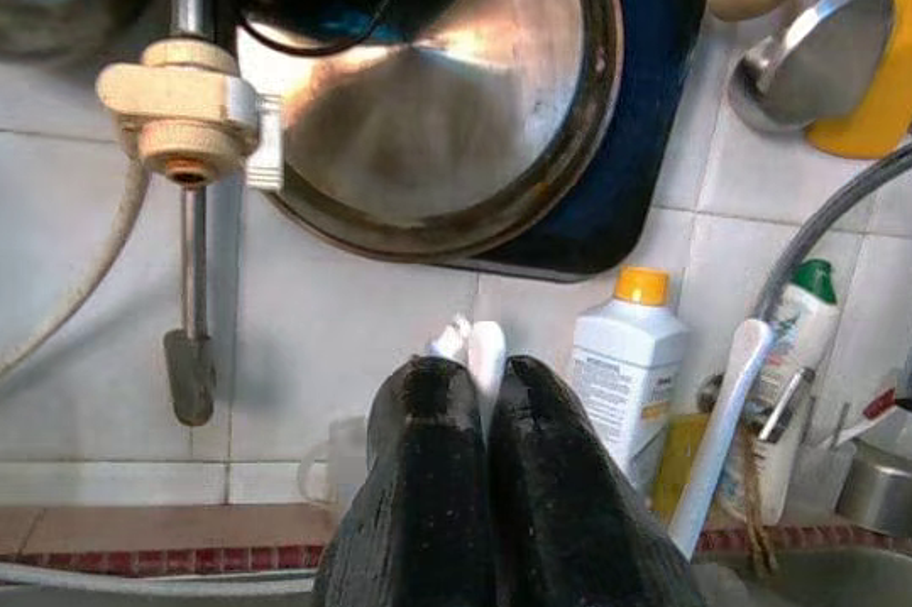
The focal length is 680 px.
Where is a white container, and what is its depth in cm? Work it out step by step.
Location: (628, 340)
Edge pixels: (571, 365), (674, 388)
Size in pixels = sqrt((674 - 571)^2 + (388 - 365)^2) = 106 px
True size: about 8.2 cm
Distance from the camera = focal length * true size / size in pixels = 680 * 8.2 / 106 = 52.6 cm
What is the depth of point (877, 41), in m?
0.503
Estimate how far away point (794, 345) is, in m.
0.593
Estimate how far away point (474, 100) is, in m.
0.425
